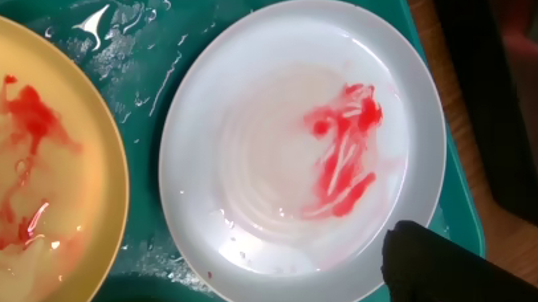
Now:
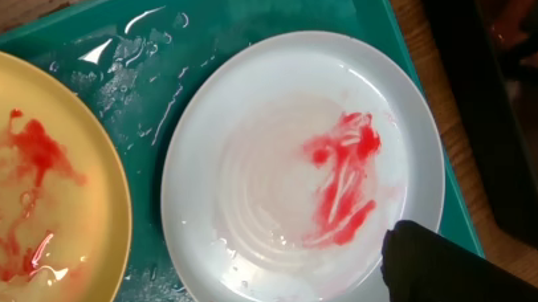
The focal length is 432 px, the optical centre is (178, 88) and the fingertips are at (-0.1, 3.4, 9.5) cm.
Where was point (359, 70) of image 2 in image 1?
[363, 41]
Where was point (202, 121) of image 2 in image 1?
[201, 90]
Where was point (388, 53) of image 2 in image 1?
[394, 23]
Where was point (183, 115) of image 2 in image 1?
[182, 84]
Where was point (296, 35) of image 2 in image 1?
[298, 2]
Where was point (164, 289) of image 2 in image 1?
[162, 259]
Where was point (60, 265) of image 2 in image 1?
[55, 234]
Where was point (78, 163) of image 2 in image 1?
[75, 132]
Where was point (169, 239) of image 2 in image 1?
[167, 210]
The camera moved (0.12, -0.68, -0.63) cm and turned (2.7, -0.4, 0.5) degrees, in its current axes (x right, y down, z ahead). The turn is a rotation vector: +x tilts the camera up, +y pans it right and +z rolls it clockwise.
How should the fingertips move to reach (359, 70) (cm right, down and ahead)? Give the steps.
In image 1: (363, 41)
Lens distortion: small, but there's too little parallax to triangulate reliably
Depth ≈ 27.2 cm
Right of the camera = (x - centre x) · depth / focal length = (359 - 178) · 27.2 / 432 = 11.4 cm
Down from the camera = (y - centre y) · depth / focal length = (70 - 88) · 27.2 / 432 = -1.1 cm
Offset = (right, down, depth) - fingertips = (11.4, -1.1, 27.2) - (-0.1, 3.4, 9.5) = (11.5, -4.5, 17.7) cm
Between the fingers? no
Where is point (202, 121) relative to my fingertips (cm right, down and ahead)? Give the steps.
In image 1: (201, 90)
Lens distortion: small
With the camera's turn undone = (201, 90) rotated by (-2.7, 0.4, -0.5) degrees = (204, 110)
Shift in y = 110 - 121 = -11 px
Pixels from centre = 110 - 88 = 22 px
Depth = (focal length · move down - pixels from centre · move ahead) / shift = (432 · (-0.68) - 22 · (-0.63)) / (-11) = (-293.76 - (-13.86)) / (-11) = -279.9 / (-11) = 25.4 cm
Right of the camera = (x - centre x) · depth / focal length = (202 - 178) · 25.4 / 432 = 1.4 cm
Down from the camera = (y - centre y) · depth / focal length = (121 - 88) · 25.4 / 432 = 1.9 cm
Offset = (right, down, depth) - fingertips = (1.4, 1.9, 25.4) - (-0.1, 3.4, 9.5) = (1.5, -1.5, 15.9) cm
Between the fingers? no
